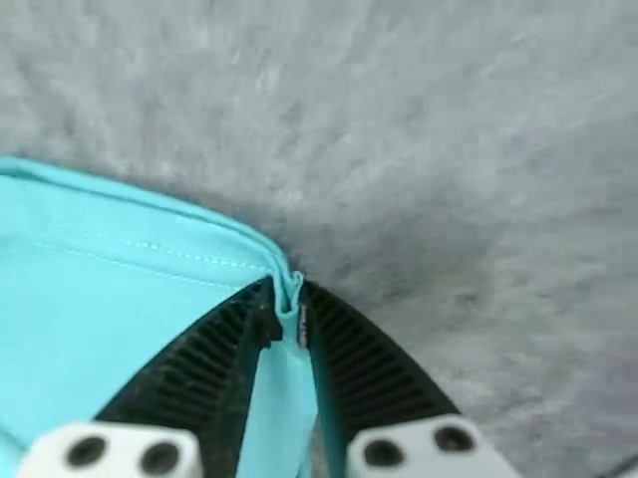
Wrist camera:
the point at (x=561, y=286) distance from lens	0.135 m
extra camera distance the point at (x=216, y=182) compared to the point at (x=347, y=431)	0.043 m
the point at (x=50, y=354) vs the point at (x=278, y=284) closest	The point at (x=278, y=284)
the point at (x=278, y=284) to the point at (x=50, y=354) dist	0.087 m
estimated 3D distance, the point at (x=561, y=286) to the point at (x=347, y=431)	0.089 m
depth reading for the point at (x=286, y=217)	0.128 m
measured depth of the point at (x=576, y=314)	0.140 m
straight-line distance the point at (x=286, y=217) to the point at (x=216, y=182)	0.021 m
